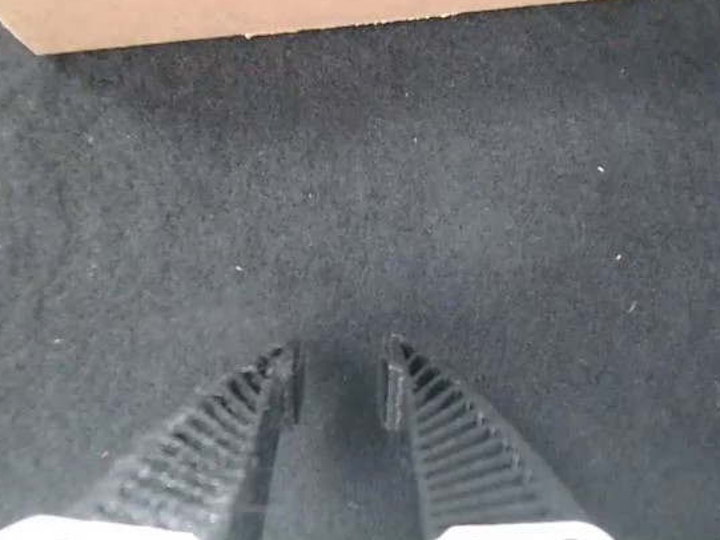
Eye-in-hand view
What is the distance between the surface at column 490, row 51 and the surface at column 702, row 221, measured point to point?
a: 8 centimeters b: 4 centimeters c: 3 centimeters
a
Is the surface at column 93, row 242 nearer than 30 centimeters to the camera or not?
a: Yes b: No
a
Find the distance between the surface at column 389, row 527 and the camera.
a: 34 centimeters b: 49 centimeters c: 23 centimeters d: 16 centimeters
d
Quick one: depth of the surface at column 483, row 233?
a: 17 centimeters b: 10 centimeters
a
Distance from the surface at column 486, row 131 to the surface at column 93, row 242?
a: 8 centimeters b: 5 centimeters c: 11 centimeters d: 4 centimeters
c
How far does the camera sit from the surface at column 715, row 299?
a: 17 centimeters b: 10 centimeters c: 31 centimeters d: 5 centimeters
a
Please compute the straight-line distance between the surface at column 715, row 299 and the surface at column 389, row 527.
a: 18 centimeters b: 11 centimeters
b
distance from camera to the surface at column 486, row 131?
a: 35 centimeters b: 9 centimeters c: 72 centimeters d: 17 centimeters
d
